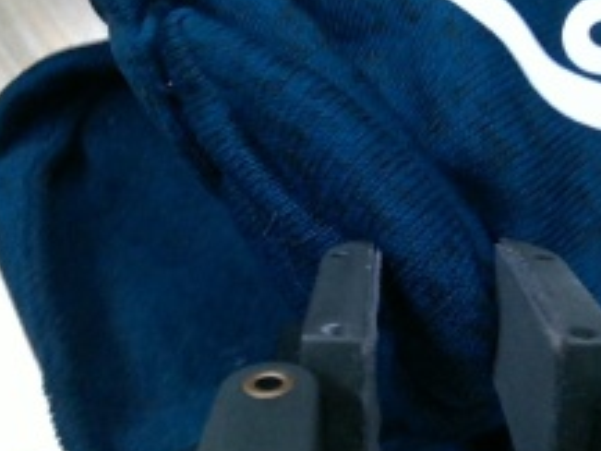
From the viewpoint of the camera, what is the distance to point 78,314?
0.564ft

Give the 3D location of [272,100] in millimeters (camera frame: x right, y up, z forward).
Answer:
(-5, 23, 112)

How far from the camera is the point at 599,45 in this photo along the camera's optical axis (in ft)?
0.428

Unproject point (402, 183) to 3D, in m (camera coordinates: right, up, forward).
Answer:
(0.017, 0.007, 0.101)

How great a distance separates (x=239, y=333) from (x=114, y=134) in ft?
0.287

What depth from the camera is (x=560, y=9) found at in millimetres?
135

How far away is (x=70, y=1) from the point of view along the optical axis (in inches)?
10.76

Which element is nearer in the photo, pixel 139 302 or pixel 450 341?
pixel 450 341

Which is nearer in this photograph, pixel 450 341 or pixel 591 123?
pixel 450 341

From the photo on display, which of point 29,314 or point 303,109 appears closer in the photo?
point 303,109

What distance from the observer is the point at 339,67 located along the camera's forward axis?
0.125 m

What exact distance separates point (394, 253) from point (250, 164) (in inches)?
1.33

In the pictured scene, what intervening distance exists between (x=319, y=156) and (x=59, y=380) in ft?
0.296

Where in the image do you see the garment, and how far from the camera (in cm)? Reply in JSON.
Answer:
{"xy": [342, 92], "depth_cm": 11.4}

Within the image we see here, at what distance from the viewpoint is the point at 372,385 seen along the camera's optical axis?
2.86 inches

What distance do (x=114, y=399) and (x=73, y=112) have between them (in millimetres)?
105

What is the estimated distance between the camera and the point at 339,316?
76 millimetres

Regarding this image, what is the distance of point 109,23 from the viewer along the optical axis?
0.476 ft
